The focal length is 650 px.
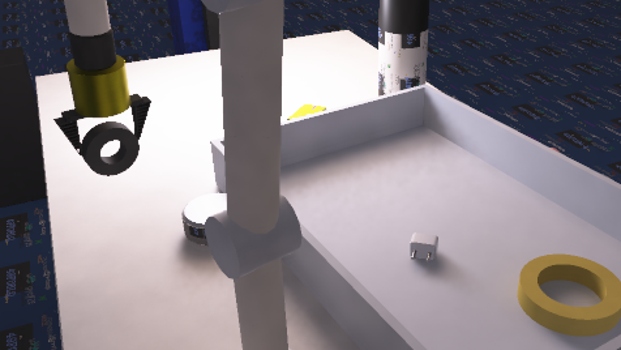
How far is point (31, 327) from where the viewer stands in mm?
1749

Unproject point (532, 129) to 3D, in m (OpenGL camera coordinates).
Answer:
(0.915, 0.186, -2.622)

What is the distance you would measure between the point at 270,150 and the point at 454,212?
0.49 metres

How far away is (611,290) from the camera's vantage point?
28.05 inches

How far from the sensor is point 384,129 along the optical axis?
1.12 m

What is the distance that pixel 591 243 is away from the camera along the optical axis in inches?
32.64

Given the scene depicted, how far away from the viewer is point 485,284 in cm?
77.0

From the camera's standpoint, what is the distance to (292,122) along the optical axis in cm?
101.8

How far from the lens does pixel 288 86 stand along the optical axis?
1.34 m

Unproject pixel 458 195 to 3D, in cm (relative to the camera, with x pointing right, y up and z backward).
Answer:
(21.9, -2.9, -94.6)

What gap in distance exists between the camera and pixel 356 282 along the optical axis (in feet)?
2.21

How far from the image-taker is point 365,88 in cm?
132.1

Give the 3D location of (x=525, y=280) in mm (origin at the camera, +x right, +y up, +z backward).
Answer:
(248, -121, -736)
